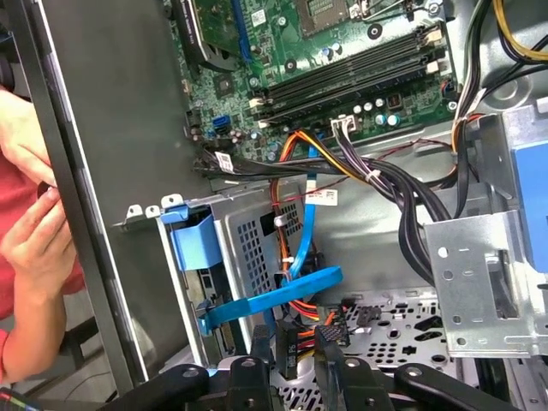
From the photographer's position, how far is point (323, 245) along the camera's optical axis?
341 mm

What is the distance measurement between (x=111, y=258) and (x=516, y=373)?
25.3 centimetres

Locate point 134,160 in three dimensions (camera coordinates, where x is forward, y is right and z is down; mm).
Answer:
(273, -111, -39)

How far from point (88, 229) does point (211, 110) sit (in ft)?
0.590

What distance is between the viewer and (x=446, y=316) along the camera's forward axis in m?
0.146

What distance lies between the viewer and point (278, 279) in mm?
265

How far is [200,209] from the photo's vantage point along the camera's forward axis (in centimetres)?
22.4

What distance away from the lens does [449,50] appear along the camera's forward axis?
25.0cm

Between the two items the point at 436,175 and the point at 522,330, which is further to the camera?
the point at 436,175

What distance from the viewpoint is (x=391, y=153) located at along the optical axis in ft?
0.943

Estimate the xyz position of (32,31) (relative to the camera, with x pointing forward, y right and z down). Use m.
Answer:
(0.214, -0.153, -0.114)

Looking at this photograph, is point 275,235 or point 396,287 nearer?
point 275,235

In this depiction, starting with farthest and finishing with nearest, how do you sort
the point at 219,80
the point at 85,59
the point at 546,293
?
the point at 219,80, the point at 85,59, the point at 546,293

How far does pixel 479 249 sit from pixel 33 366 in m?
0.724

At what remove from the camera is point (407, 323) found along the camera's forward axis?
269 millimetres

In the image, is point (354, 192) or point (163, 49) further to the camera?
point (163, 49)

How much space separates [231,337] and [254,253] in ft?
0.192

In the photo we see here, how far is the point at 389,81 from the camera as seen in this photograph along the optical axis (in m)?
0.253

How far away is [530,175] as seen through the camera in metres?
0.118

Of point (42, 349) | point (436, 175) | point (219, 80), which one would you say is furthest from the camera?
point (42, 349)

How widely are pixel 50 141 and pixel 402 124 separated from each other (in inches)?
10.15

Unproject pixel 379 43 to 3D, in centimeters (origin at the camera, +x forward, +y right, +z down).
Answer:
(27.0, 8.6, -13.3)

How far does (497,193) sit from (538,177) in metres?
0.054
